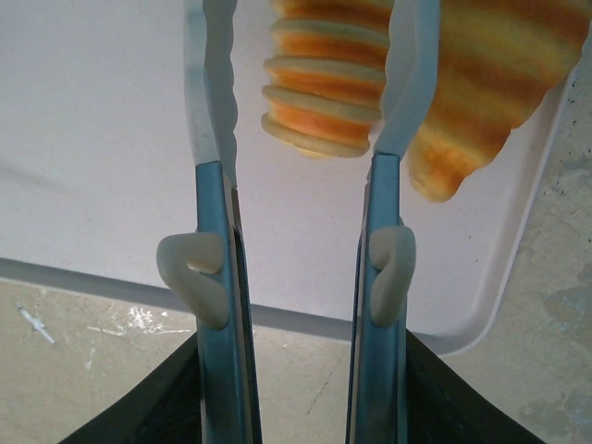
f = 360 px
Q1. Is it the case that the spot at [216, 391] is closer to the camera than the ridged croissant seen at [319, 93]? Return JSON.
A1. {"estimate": true}

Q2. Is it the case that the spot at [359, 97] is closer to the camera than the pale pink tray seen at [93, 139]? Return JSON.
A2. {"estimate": true}

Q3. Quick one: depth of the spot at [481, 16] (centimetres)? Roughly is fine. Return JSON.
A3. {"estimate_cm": 15}

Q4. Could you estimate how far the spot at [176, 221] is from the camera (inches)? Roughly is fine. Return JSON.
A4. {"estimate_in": 9}

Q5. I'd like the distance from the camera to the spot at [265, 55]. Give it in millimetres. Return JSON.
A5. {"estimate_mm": 202}

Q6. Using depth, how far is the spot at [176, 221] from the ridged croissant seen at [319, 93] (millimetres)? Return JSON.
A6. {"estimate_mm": 122}

